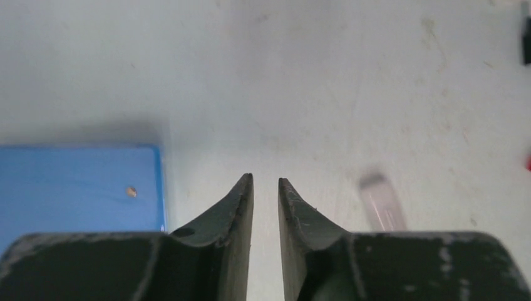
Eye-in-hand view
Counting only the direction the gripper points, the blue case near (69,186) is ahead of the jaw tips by 1.3 inches.
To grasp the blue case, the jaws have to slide left.
